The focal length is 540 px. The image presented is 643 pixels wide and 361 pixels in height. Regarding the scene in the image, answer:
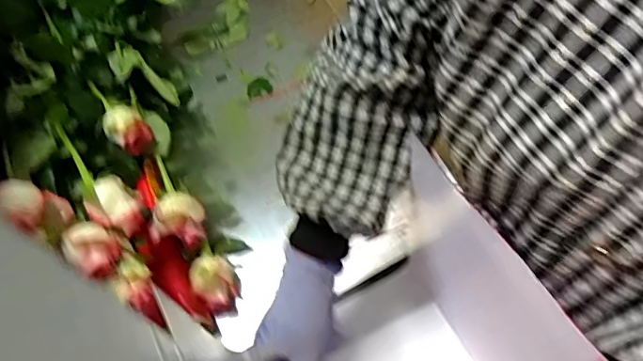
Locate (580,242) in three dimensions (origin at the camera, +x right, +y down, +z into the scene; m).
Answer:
(0.123, 0.029, 0.259)

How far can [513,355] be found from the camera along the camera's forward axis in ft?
1.462

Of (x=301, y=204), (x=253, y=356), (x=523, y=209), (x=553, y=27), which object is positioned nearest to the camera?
(x=553, y=27)

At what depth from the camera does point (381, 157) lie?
396 mm

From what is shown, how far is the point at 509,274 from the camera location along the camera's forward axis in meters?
0.464

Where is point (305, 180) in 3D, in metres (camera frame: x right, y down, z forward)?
(-0.012, 0.000, 0.411)

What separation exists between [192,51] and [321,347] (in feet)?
1.727

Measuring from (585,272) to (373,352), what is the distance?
250 millimetres

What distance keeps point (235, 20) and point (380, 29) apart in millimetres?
505

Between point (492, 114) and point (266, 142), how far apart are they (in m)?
0.464

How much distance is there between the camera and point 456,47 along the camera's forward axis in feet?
0.803

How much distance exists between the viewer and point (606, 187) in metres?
0.219

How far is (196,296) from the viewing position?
0.547m

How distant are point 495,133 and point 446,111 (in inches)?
1.10

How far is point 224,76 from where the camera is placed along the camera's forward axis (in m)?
0.768

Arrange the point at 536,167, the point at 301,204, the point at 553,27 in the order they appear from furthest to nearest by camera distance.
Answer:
the point at 301,204
the point at 536,167
the point at 553,27

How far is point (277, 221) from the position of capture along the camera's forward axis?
64.2 cm

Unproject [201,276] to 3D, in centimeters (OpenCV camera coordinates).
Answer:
(-12.3, 9.9, 55.9)

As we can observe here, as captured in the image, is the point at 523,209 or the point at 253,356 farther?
the point at 253,356

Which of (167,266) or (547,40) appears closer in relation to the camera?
(547,40)

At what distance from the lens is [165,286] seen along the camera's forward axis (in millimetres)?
551

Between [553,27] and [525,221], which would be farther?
[525,221]

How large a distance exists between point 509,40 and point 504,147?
4.8 cm
